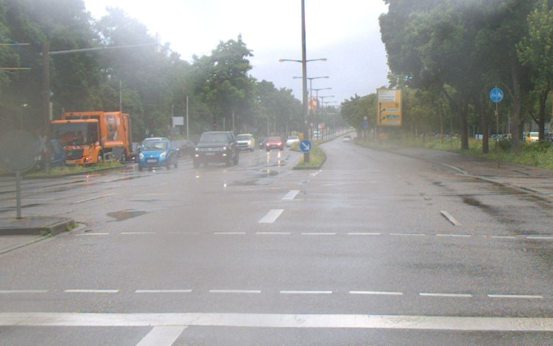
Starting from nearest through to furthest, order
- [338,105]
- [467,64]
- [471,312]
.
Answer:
[471,312] → [338,105] → [467,64]

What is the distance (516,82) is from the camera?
48009 millimetres

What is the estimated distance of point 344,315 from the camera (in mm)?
7744

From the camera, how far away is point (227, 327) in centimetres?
735

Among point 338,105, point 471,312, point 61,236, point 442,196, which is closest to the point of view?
point 471,312

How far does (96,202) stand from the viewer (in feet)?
69.9

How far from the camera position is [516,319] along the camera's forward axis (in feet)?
24.8

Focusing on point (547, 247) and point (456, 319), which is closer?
point (456, 319)

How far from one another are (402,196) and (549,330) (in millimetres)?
14152

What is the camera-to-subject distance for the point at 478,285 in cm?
932

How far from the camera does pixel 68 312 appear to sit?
26.1 feet

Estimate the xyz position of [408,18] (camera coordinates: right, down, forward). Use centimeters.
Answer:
(884, -987, 5950)

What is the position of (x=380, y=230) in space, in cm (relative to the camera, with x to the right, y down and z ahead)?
(164, 87, 1415)

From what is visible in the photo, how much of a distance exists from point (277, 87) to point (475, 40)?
37.7 feet

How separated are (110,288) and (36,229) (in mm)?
5464

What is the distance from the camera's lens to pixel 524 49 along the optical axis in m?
46.4

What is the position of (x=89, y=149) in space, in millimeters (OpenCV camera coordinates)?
(-10795, -1342, 53803)

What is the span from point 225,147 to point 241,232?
3332 cm

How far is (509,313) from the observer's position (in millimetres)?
7894

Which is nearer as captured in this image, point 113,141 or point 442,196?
point 442,196

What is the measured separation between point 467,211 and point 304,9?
25582mm

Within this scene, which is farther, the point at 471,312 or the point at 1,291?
the point at 1,291

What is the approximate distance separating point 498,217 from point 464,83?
4294cm
